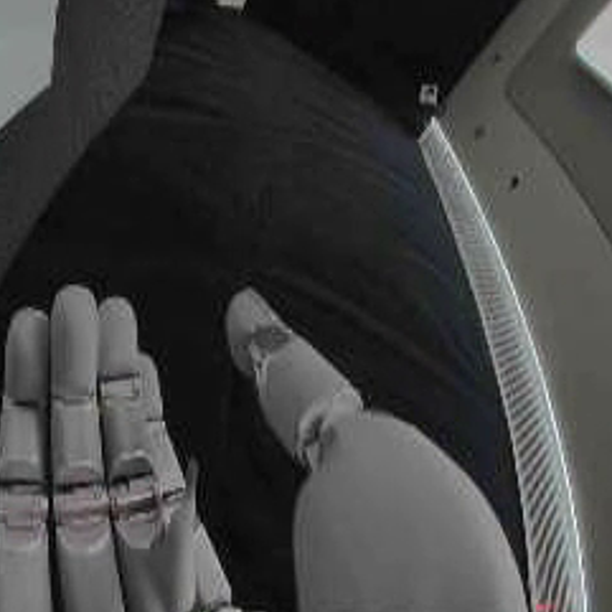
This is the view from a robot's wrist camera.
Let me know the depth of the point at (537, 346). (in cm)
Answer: 160.6
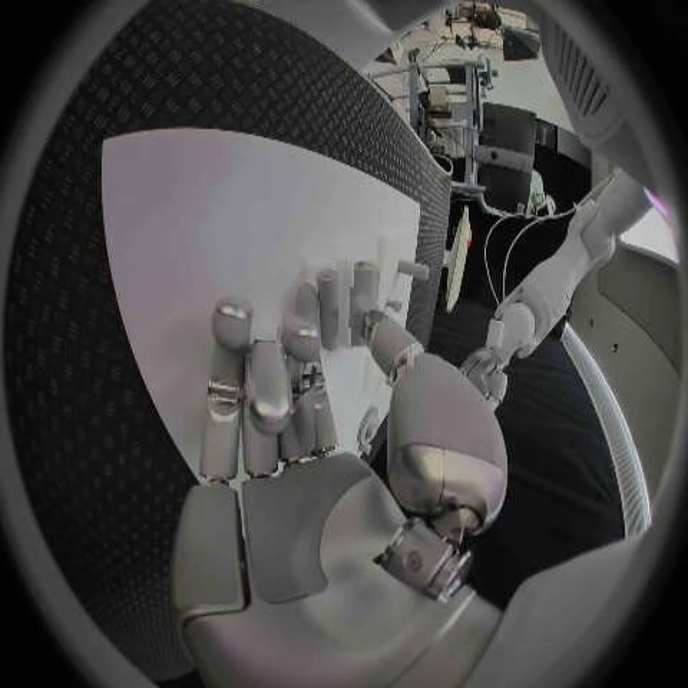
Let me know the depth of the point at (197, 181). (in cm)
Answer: 6.4
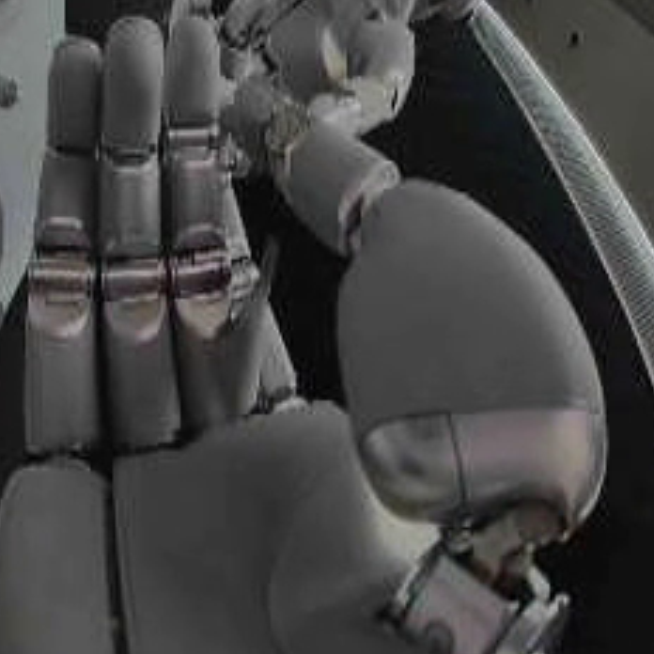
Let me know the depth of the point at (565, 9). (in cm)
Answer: 159.6
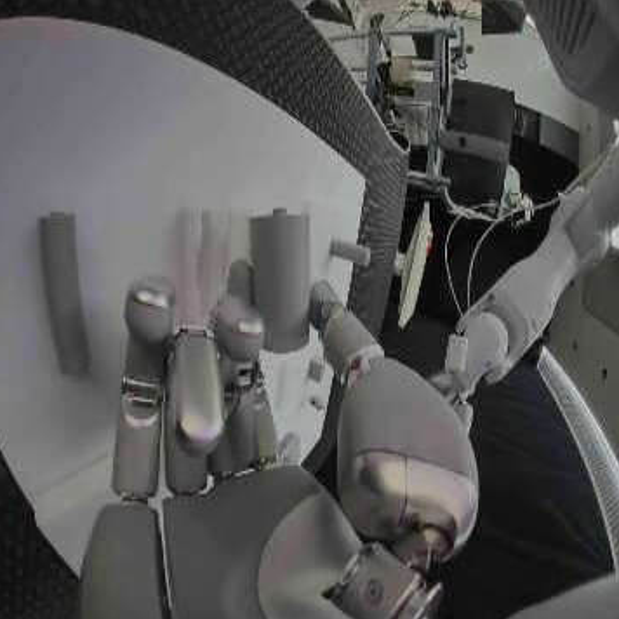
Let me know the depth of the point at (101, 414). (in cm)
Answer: 8.3
